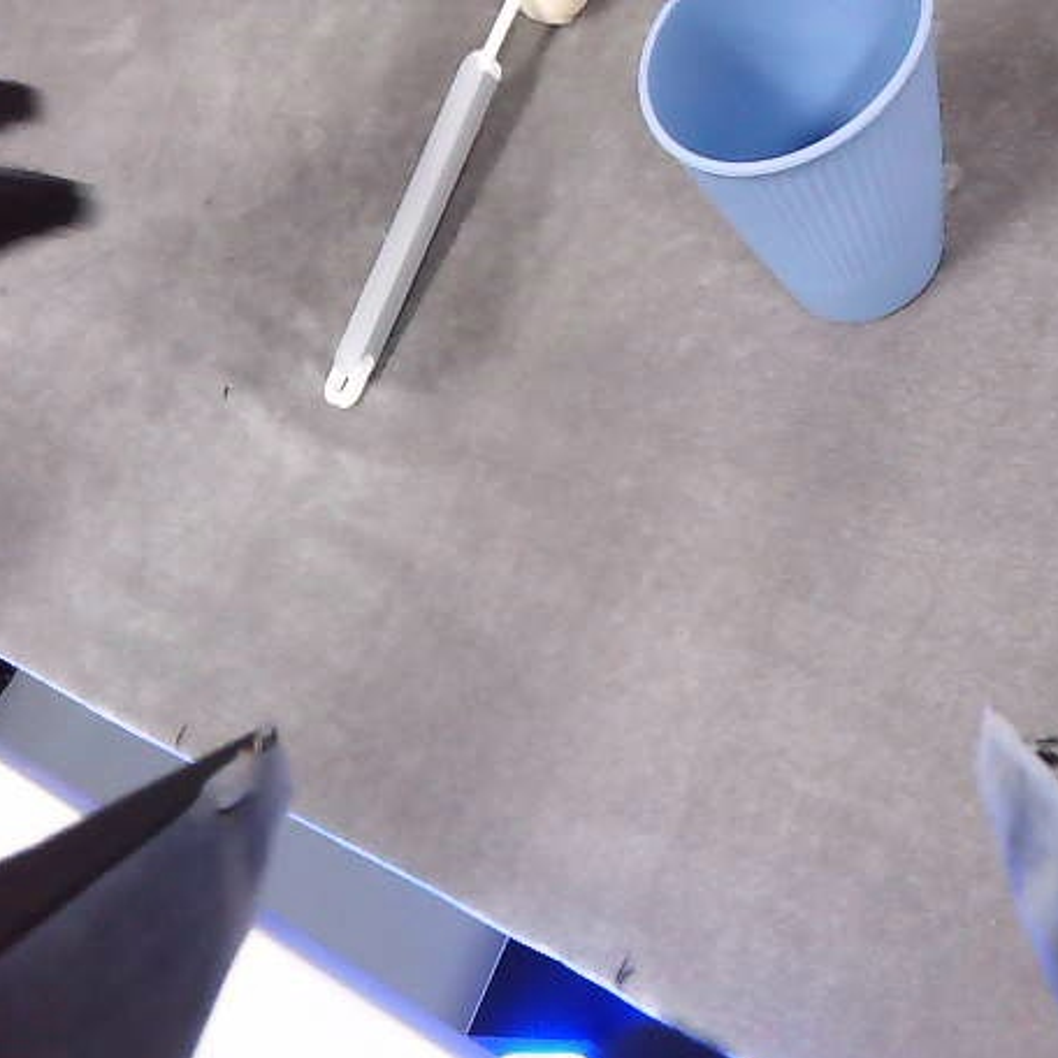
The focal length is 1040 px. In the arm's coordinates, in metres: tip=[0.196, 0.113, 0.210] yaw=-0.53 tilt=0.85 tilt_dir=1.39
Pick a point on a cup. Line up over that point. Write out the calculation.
Cup: pixel (810, 161)
Spot straight below the gripper: (893, 905)
Error right in the picture: about 0.013 m (measured in the arm's xy plane; from this camera angle, the point appears left of the landing spot)
Error up in the picture: about 0.171 m
Picture right, in the arm's axes = (cos(yaw), sin(yaw)) = (cos(-0.53), sin(-0.53)) = (0.863, -0.506)
Picture up, in the arm's axes = (-sin(yaw), cos(yaw)) = (0.506, 0.863)
Move = error right * picture right + error up * picture up = 0.013 * (0.863, -0.506) + 0.171 * (0.506, 0.863) = (0.098, 0.141) m
Target = tip + move = (0.196, 0.113) + (0.098, 0.141) = (0.294, 0.254) m
Distance to move = sqrt(0.098^2 + 0.141^2) = 0.172 m
Already lined up (within 0.02 m)? 0.172 >= 0.02, so no
